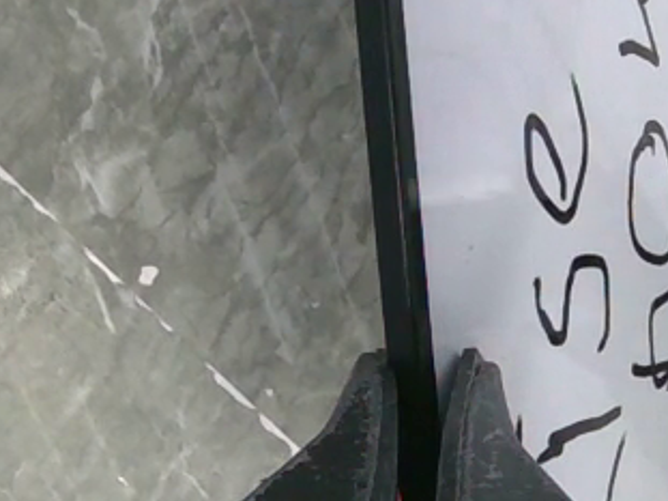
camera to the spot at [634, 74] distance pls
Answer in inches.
8.7 inches
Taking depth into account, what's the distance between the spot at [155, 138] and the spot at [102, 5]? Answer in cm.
4.8 centimeters
